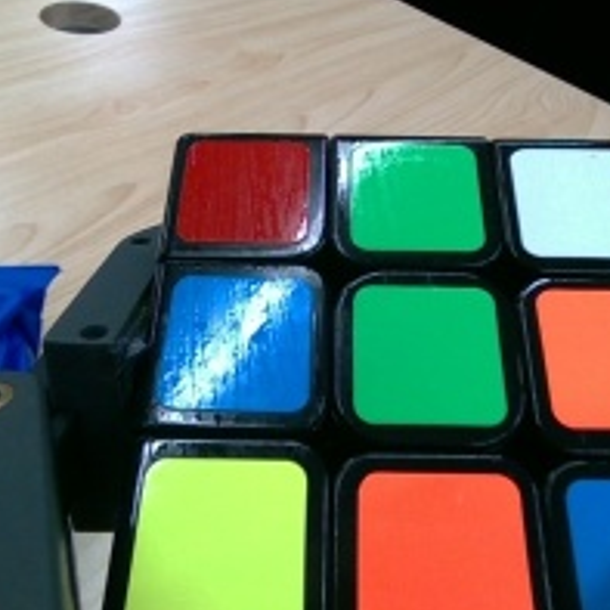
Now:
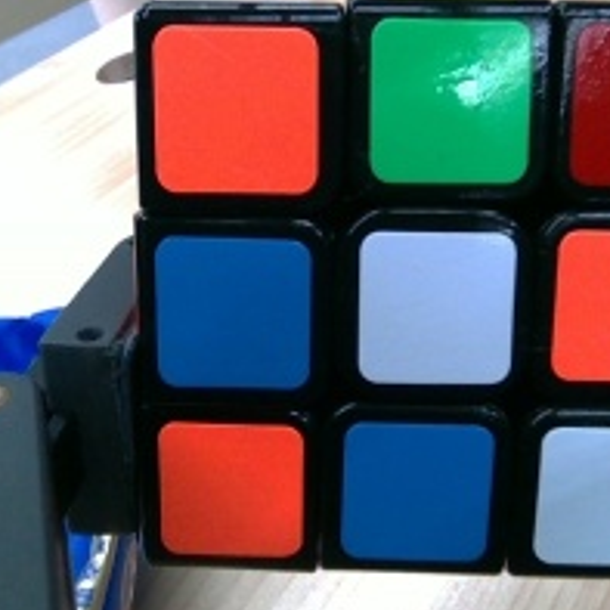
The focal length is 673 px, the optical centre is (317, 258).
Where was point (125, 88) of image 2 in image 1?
[68, 39]
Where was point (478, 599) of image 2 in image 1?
out of view
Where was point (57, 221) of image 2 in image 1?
out of view
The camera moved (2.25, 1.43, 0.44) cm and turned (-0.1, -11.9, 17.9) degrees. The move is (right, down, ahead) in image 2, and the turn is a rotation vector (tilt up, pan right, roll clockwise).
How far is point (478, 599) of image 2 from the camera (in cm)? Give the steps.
In image 1: out of view, so can't triangulate
Depth by eye ≈ 16.1 cm
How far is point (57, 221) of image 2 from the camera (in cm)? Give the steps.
In image 1: out of view, so can't triangulate
Depth by eye ≈ 32.1 cm
